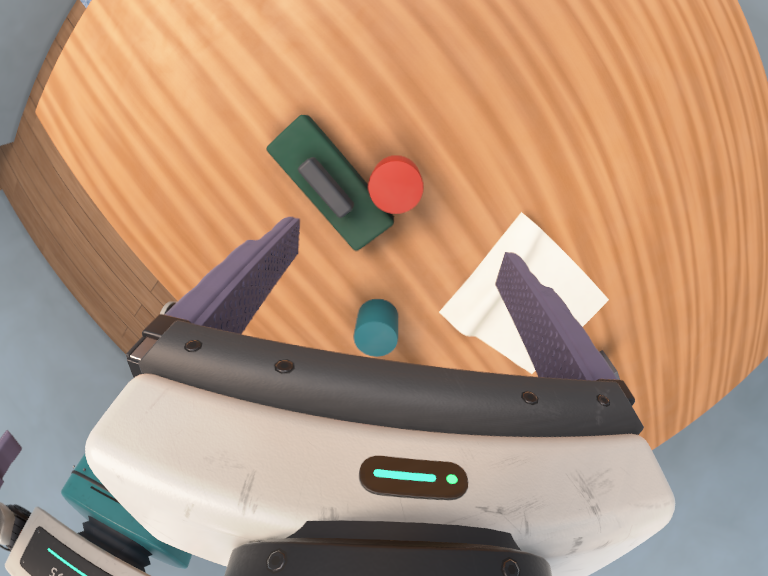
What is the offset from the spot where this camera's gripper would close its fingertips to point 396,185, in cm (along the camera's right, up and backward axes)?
(0.1, 7.1, -9.0)

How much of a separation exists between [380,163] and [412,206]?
5.2cm

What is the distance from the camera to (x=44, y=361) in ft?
3.447

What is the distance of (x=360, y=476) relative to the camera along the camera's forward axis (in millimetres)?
50

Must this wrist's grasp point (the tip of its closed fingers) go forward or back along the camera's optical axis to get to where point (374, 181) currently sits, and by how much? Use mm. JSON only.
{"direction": "forward", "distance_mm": 92}

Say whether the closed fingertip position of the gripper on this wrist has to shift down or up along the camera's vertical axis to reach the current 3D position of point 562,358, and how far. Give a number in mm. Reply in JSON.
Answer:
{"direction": "down", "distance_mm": 50}

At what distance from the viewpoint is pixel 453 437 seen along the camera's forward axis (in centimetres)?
6.1

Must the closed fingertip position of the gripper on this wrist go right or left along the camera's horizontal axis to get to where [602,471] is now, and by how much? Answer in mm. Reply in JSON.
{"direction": "right", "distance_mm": 35}

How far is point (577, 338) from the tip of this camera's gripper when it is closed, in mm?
118

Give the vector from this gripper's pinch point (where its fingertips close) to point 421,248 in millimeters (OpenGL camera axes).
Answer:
(32, 22, -174)

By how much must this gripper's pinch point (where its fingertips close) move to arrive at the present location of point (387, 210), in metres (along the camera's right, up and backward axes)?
(-0.007, 0.050, -0.105)

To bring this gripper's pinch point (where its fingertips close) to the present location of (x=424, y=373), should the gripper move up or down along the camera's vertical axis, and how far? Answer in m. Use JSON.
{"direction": "down", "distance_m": 0.043}

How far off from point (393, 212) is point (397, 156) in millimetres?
62

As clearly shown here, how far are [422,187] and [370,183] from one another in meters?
0.048

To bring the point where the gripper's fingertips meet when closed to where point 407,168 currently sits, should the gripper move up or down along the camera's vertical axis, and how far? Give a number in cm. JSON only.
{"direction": "up", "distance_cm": 8.6}

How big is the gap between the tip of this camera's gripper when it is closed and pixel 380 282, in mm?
198

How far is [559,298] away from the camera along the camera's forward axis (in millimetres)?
152

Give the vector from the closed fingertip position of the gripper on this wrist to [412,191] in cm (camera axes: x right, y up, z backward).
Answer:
(1.6, 6.6, -9.4)

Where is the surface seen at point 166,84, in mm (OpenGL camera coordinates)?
(-260, 243, -291)

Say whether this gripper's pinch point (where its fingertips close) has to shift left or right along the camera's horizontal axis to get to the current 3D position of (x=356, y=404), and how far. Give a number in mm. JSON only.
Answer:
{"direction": "left", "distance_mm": 16}
